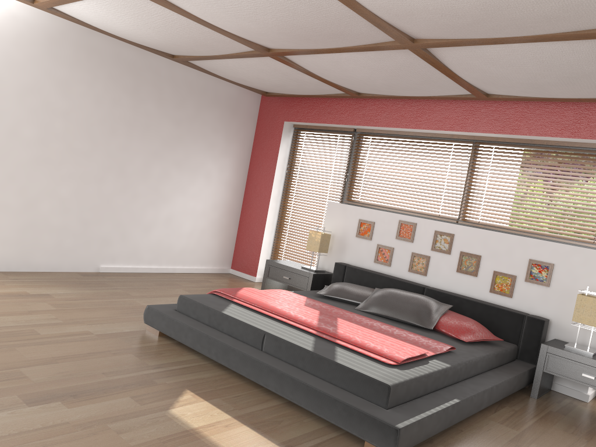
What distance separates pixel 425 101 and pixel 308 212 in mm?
1976

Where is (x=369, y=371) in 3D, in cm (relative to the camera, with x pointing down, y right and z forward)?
(82, 40, 286)

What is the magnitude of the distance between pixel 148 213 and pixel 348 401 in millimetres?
3916

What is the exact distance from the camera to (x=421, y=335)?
3.76m

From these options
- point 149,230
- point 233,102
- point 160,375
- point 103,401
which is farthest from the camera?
point 233,102

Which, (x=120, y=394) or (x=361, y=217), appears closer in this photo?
(x=120, y=394)

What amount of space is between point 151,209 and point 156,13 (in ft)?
8.39

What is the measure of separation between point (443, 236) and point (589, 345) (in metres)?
1.56

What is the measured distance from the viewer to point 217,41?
437cm

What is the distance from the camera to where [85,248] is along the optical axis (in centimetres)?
541

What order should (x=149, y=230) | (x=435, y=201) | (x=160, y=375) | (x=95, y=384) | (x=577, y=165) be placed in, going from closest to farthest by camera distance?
(x=95, y=384) → (x=160, y=375) → (x=577, y=165) → (x=435, y=201) → (x=149, y=230)

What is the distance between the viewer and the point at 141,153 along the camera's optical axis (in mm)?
5711

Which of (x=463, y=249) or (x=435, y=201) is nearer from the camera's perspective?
(x=463, y=249)

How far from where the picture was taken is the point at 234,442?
7.95 feet

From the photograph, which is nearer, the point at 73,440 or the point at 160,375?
the point at 73,440

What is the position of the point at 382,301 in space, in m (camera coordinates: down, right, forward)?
(0.67, 0.72, 4.44)

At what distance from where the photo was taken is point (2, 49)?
14.8 feet

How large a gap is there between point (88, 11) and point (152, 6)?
75 centimetres

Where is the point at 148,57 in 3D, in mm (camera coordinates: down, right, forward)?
(-1787, -1618, 5571)

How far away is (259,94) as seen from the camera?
6.87 metres

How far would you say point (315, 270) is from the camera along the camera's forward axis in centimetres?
557

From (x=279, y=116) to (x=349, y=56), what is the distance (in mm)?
2640

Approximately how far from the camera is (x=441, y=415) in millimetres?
2813
